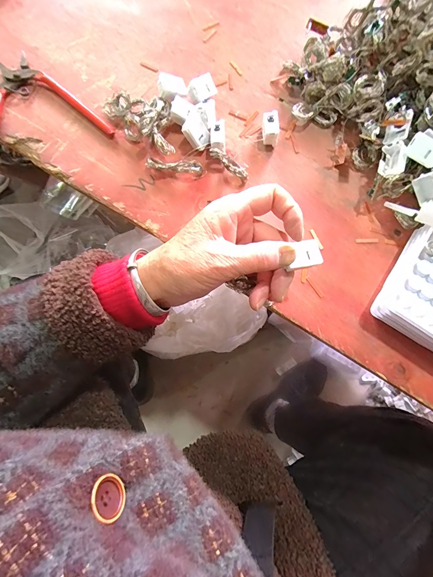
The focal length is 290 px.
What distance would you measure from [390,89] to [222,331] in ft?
1.600

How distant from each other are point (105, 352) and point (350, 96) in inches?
13.01

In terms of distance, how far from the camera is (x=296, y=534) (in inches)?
11.82

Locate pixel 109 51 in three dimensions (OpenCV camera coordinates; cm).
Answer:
(-12.5, -27.7, 33.4)

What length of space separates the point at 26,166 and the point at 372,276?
0.763 meters

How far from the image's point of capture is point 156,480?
0.189 m

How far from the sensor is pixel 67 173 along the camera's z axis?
0.290 metres

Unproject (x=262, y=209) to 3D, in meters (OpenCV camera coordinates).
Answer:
(0.034, -0.059, 0.215)

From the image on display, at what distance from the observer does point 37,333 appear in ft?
0.717

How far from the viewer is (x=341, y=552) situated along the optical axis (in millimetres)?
293

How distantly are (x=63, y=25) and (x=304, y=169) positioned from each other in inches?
13.11

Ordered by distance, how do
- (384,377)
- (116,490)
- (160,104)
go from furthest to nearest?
(160,104) → (384,377) → (116,490)

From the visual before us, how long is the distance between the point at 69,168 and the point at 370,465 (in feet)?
1.513

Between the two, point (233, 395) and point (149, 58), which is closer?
point (149, 58)

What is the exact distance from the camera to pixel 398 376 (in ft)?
0.802

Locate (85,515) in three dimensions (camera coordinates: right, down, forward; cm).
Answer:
(-6.7, 11.7, 14.7)

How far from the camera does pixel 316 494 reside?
1.109 ft

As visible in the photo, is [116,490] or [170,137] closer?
[116,490]

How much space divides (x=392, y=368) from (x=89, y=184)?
32.9 cm

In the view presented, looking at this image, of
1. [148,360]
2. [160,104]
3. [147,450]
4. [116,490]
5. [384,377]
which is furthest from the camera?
[148,360]

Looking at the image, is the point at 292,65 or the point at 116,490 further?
the point at 292,65

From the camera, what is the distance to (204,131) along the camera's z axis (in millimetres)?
282

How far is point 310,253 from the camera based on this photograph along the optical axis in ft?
0.692
